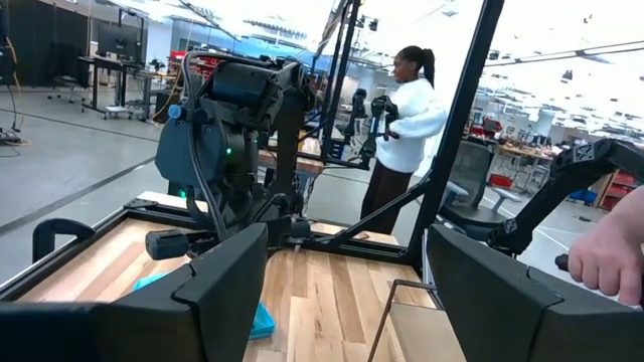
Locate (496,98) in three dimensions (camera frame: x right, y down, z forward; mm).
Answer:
(2547, -1266, 4780)

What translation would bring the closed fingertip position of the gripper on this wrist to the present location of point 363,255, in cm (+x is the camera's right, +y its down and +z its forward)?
(9.4, 17.1, 75.0)

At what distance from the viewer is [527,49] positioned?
4.436 m

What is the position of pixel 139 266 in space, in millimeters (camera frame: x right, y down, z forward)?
(-354, 160, 619)

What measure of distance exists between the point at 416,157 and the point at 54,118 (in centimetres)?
512.4

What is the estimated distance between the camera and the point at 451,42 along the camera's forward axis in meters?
4.469

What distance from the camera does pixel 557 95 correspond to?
178.10 inches

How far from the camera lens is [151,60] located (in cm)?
500.0

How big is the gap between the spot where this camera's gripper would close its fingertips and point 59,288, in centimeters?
61.9

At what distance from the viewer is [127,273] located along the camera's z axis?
59.3cm

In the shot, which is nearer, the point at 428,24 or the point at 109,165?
the point at 109,165

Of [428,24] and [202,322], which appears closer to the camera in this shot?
[202,322]

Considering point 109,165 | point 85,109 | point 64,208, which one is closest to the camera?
point 64,208

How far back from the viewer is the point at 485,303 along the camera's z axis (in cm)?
7.6

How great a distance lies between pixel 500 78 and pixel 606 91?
1.300 meters

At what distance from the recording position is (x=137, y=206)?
0.818m

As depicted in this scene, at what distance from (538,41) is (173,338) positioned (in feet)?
18.225

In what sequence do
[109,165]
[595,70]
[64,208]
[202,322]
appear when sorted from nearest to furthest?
[202,322]
[64,208]
[109,165]
[595,70]

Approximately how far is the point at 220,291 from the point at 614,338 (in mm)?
67

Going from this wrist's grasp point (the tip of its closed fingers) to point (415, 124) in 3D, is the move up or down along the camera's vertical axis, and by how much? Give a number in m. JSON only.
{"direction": "up", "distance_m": 0.375}

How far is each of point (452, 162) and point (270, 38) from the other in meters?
4.660

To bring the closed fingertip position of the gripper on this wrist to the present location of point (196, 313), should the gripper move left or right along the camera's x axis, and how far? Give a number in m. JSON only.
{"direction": "left", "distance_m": 0.033}

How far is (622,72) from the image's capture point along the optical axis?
4.204 metres

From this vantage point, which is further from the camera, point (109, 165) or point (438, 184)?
point (109, 165)

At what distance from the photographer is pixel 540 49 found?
4385 millimetres

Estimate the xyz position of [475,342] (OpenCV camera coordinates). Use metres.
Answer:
(0.038, 0.039, 0.080)

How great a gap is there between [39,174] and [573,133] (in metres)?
6.323
